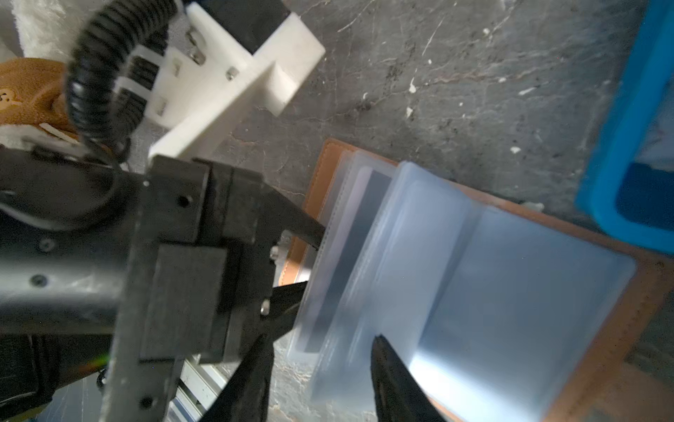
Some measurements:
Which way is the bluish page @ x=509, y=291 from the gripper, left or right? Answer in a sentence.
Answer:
Measured against the claw, the bluish page @ x=509, y=291 lies right.
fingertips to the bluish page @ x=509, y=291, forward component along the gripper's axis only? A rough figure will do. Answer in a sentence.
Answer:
Measured along the approach axis, the fingertips are short of the bluish page @ x=509, y=291 by 2 cm.
